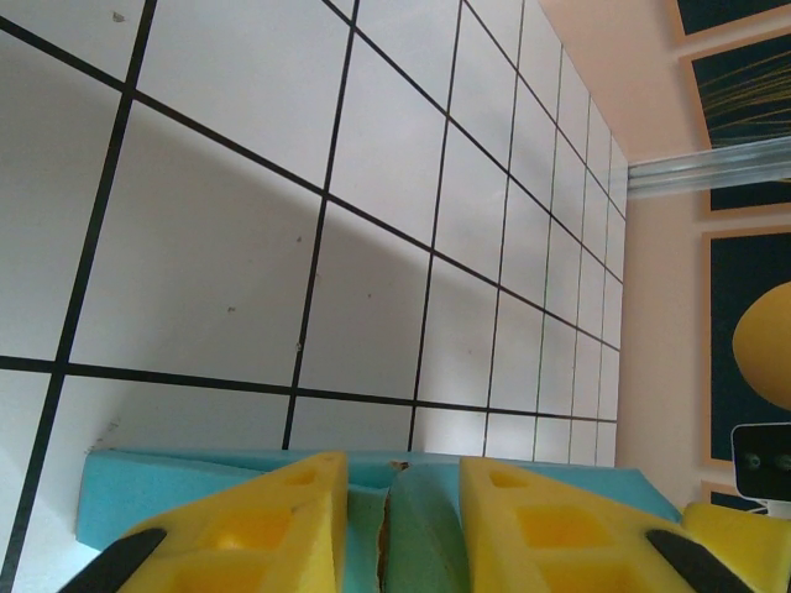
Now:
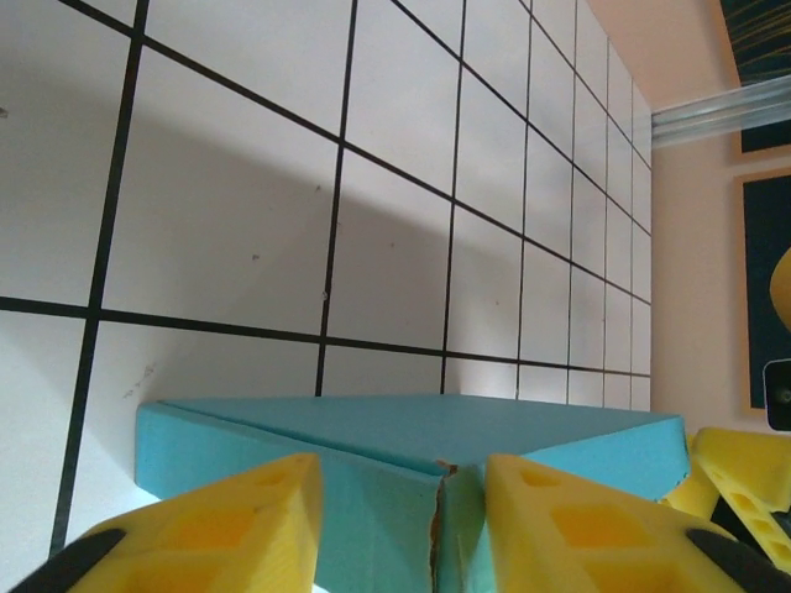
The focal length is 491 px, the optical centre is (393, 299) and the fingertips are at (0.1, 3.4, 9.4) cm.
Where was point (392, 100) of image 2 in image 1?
[378, 154]
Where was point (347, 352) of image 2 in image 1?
[317, 404]
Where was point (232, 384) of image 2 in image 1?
[197, 438]
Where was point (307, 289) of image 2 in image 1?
[281, 341]
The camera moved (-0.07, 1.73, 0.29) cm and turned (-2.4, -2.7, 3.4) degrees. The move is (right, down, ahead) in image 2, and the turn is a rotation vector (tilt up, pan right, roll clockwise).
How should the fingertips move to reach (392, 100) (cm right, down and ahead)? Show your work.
Match in image 1: (378, 154)
Lens distortion: small
Corrected for the turn = (378, 154) rotated by (2.4, 2.7, -3.4) degrees = (392, 132)
Disparity in y = 132 − 100 = 32 px
Pixels from centre = 132 − 299 = -167 px
Depth = (focal length × move down − pixels from centre × move ahead) ÷ disparity = (491 × 1.73 − (-167) × 0.29) ÷ 32 = (849.43 − (-48.43)) ÷ 32 = 897.86 ÷ 32 = 28.1 cm
Right of the camera = (x − centre x) × depth ÷ focal length = (392 − 393) × 28.1 ÷ 491 = -0.1 cm
Down from the camera = (y − centre y) × depth ÷ focal length = (100 − 299) × 28.1 ÷ 491 = -11.4 cm
From the fingertips = (right, down, depth) − fingertips = (-0.1, -11.4, 28.1) − (0.1, 3.4, 9.4) = (-0.2, -14.8, 18.7) cm
Between the fingers? no
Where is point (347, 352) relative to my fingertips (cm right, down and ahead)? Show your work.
Match in image 1: (317, 404)
Lens distortion: small
Corrected for the turn = (317, 404) rotated by (2.4, 2.7, -3.4) degrees = (347, 386)
Disparity in y = 386 − 352 = 34 px
Pixels from centre = 386 − 299 = 87 px
Depth = (focal length × move down − pixels from centre × move ahead) ÷ disparity = (491 × 1.73 − 87 × 0.29) ÷ 34 = (849.43 − 25.23) ÷ 34 = 824.2 ÷ 34 = 24.2 cm
Right of the camera = (x − centre x) × depth ÷ focal length = (347 − 393) × 24.2 ÷ 491 = -2.3 cm
Down from the camera = (y − centre y) × depth ÷ focal length = (352 − 299) × 24.2 ÷ 491 = 2.6 cm
From the fingertips = (right, down, depth) − fingertips = (-2.3, 2.6, 24.2) − (0.1, 3.4, 9.4) = (-2.4, -0.8, 14.8) cm
Between the fingers? no
